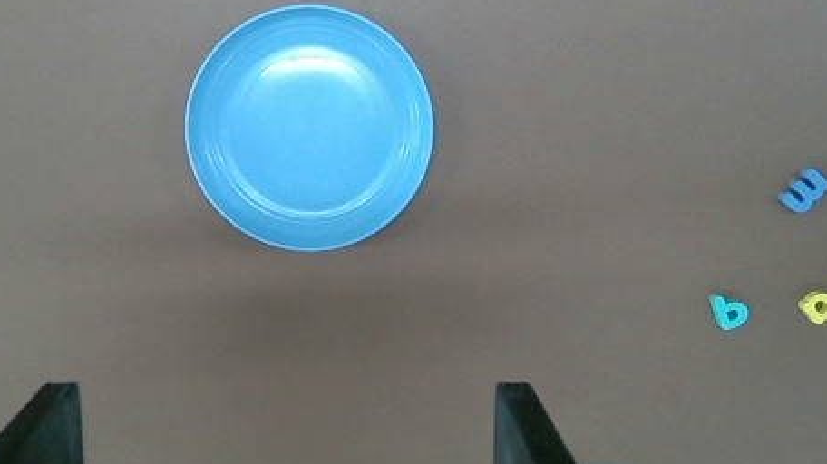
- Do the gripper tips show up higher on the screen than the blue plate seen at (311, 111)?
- No.
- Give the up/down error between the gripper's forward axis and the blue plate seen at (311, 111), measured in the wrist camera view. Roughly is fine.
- 4 cm up.
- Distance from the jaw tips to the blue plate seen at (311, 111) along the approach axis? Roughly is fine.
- Approximately 42 cm.
